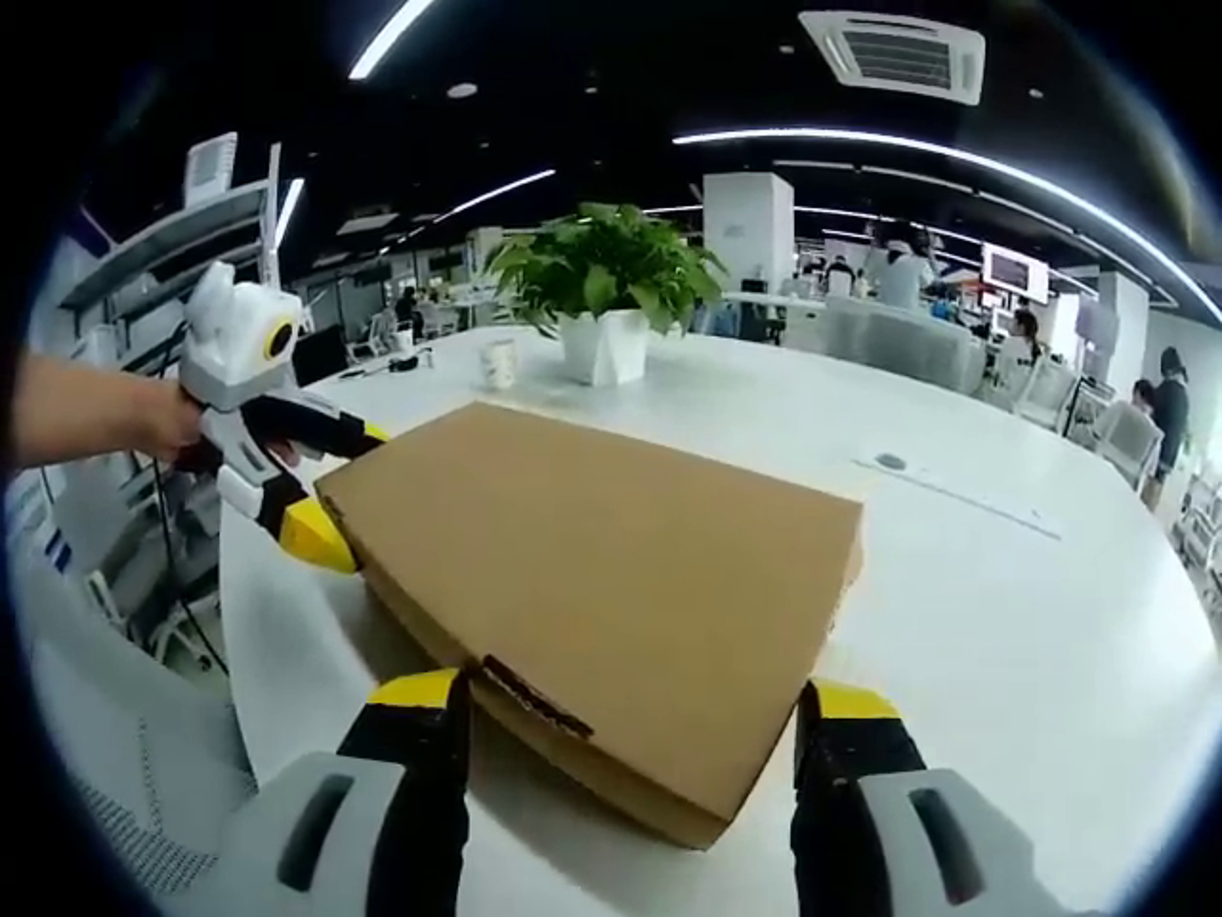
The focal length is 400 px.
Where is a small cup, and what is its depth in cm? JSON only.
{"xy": [499, 358], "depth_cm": 64.2}
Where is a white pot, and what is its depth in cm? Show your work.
Position in the image: (604, 352)
Edges: (565, 352), (645, 345)
Size in pixels = sqrt((645 - 565)^2 + (352 - 345)^2) = 80 px
Physical size ≈ 13.5 cm
Distance from the camera = focal length * physical size / size in pixels = 400 * 13.5 / 80 = 67.5 cm
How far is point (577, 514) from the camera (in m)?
0.16
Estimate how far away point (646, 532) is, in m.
0.15
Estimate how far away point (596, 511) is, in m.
0.16
